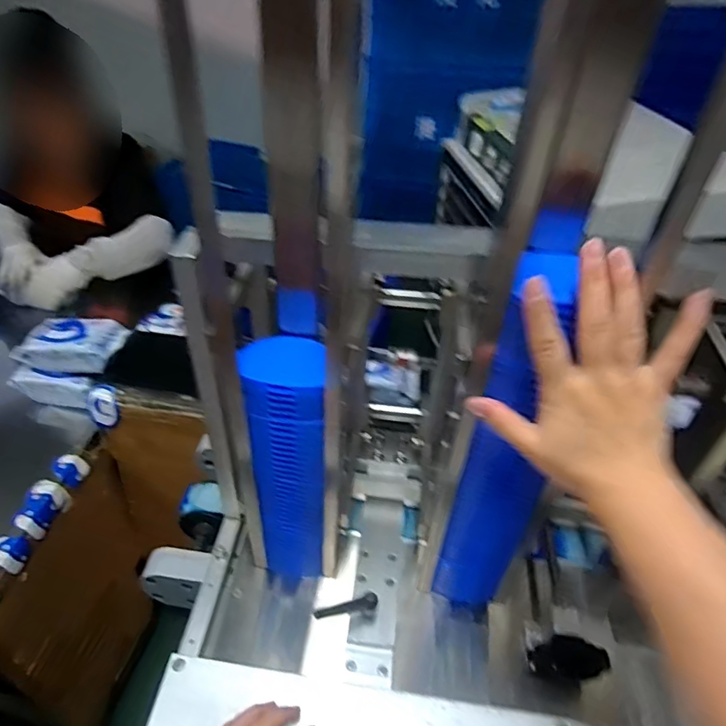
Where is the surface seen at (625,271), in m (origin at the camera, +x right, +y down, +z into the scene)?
(0.159, -0.052, 0.366)

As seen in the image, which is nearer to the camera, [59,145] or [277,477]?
[277,477]

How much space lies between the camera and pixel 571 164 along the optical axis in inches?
16.38

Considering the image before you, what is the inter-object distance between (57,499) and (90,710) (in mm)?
545

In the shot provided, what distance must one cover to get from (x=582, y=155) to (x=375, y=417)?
357mm

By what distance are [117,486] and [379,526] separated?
70.7 cm

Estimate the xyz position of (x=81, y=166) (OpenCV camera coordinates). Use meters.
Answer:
(-0.745, -0.503, 1.467)

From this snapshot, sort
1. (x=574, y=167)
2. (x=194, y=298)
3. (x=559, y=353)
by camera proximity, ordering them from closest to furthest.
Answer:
(x=559, y=353) → (x=574, y=167) → (x=194, y=298)

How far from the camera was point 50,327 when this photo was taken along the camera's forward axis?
1.081 m

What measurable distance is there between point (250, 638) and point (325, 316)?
0.359m

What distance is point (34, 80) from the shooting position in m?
1.245

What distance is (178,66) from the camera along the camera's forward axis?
333 mm

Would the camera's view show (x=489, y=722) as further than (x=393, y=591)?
No

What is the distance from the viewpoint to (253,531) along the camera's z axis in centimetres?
59.7

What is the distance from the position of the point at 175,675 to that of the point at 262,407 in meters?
0.280

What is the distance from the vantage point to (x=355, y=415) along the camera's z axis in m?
0.654

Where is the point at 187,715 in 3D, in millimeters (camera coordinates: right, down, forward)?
(-165, 330, 460)

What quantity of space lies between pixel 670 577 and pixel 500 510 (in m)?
0.201

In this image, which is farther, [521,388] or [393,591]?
[393,591]

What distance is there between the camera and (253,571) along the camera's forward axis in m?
0.638

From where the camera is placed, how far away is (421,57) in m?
2.421

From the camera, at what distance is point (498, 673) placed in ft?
1.871

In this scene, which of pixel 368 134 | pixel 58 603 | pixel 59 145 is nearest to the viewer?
pixel 58 603
